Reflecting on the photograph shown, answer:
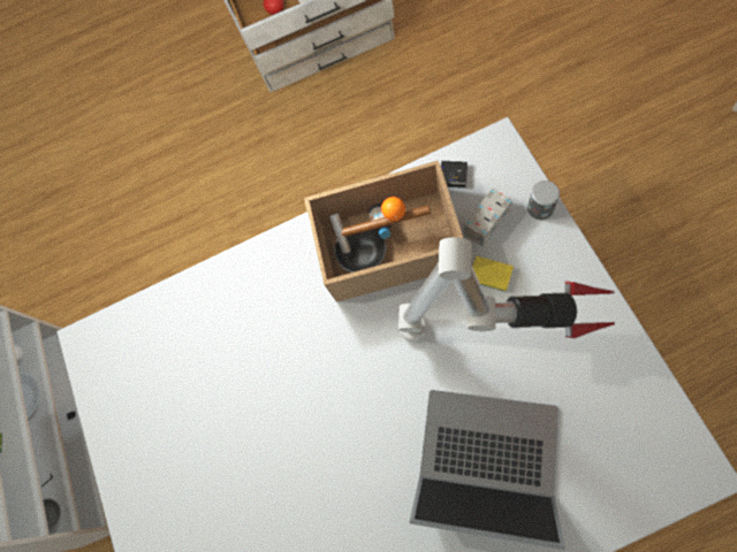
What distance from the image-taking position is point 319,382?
1.653 meters

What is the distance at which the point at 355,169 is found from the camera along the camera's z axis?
2614mm

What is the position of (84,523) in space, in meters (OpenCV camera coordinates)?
(-1.008, 0.881, 2.129)

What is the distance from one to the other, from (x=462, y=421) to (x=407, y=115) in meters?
1.554

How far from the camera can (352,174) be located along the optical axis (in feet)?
8.558

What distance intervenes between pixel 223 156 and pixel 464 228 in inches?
57.54

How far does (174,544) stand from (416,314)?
88.8 centimetres

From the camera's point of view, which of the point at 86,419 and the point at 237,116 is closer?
the point at 86,419

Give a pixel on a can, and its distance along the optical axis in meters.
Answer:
(542, 199), 1.609 meters

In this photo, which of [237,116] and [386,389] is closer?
[386,389]

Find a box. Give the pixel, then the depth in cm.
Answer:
(487,217), 164.8 cm

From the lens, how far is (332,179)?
2.614 metres

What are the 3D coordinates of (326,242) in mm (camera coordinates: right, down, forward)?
(-125, -101, 1778)

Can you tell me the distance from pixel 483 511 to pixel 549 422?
29.5 centimetres

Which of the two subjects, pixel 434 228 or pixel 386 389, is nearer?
pixel 386 389

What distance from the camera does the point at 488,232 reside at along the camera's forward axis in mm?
1650

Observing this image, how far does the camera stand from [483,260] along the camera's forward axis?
166.3 cm

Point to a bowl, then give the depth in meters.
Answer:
(362, 251), 1.748 meters

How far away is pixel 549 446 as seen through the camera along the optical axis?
1.507m

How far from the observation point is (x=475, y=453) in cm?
152.7
